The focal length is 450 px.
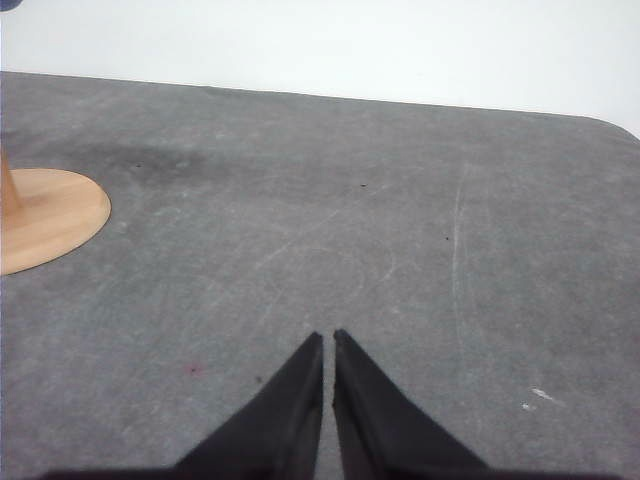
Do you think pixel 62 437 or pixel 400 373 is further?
pixel 400 373

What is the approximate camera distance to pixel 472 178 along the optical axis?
48.4cm

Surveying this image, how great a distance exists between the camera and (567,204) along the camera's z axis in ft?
1.47

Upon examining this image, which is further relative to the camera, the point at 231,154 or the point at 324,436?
the point at 231,154

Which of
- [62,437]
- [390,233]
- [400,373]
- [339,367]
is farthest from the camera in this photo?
[390,233]

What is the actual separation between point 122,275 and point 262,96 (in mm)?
437

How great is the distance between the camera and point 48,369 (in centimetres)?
24.6

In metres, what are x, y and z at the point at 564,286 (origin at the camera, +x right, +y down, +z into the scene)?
(0.175, 0.035, 0.337)

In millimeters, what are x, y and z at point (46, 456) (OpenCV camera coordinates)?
(-128, 99, 205)

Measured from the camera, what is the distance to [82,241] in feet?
1.12

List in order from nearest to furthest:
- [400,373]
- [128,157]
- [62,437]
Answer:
[62,437]
[400,373]
[128,157]

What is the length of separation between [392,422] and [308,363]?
0.03 metres

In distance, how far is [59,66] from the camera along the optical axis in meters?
0.70

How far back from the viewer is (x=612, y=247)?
1.268 ft

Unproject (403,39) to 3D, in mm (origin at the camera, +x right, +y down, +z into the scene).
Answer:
(106, -283, 645)

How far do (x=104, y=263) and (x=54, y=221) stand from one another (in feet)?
0.21

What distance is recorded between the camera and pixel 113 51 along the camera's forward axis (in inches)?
26.78

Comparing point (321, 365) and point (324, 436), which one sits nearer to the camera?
point (321, 365)

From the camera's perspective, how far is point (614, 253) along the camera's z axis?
0.38 m

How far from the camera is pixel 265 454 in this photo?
6.9 cm

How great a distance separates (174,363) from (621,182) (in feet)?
1.62

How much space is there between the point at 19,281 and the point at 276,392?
11.40 inches

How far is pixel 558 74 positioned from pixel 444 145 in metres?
0.24
